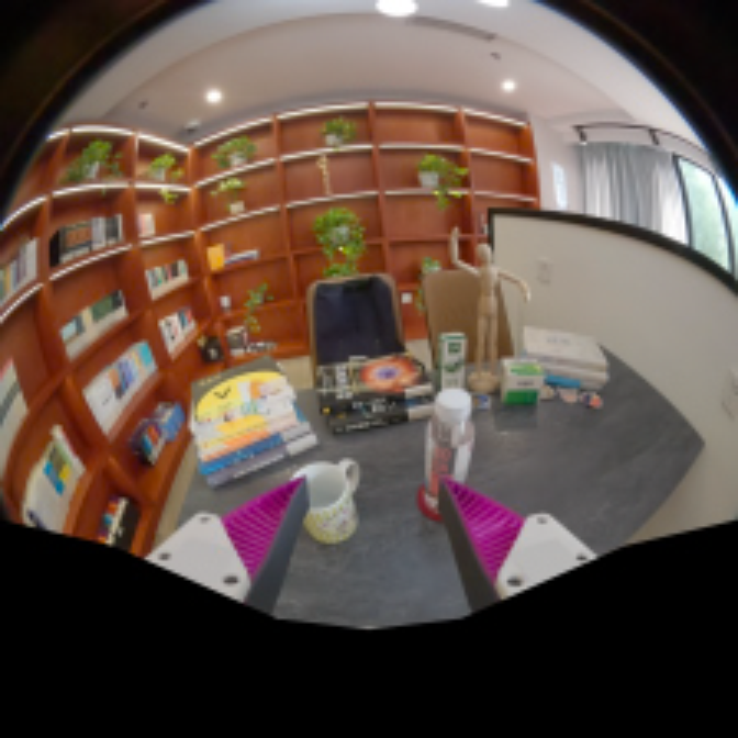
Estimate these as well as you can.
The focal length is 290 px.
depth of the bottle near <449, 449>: 29 cm
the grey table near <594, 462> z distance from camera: 38 cm
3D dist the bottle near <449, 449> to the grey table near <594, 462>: 35 cm
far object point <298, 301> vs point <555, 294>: point <298, 301>
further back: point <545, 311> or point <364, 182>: point <364, 182>
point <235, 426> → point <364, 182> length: 241 cm
